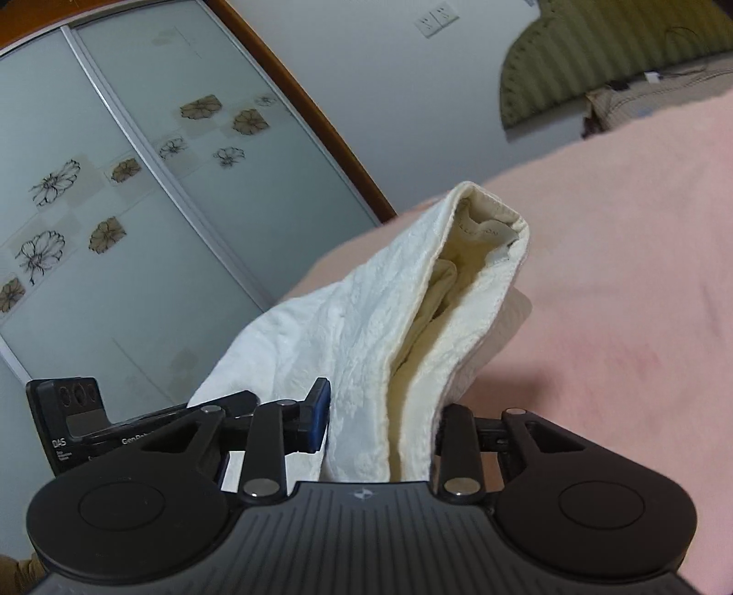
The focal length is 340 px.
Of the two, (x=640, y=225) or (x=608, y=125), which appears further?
(x=608, y=125)

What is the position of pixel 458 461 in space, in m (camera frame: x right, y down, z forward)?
(0.019, 0.032, 0.067)

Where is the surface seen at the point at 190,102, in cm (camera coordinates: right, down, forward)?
(-77.3, -91.9, 116.0)

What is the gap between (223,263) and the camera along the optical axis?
3.797 feet

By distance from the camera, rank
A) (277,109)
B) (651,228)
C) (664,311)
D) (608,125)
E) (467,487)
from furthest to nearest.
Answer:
(277,109), (608,125), (651,228), (664,311), (467,487)

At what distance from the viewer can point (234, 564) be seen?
0.127 feet

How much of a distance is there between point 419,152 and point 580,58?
89.2 cm

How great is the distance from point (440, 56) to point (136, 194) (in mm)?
1305

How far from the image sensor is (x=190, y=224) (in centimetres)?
109.8

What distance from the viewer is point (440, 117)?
134.5 centimetres

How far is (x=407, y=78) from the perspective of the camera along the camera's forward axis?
4.217ft

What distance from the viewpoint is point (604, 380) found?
0.590ft

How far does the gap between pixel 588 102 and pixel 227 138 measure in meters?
1.464

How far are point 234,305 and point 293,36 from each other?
4.531 ft

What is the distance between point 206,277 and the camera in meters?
1.104

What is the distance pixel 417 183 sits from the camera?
1.648 m

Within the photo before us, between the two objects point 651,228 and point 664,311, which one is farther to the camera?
point 651,228

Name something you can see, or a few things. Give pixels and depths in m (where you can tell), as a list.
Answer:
- pants (357, 329)
- pink bed cover (619, 274): 0.234 m
- sewn label (486, 233)
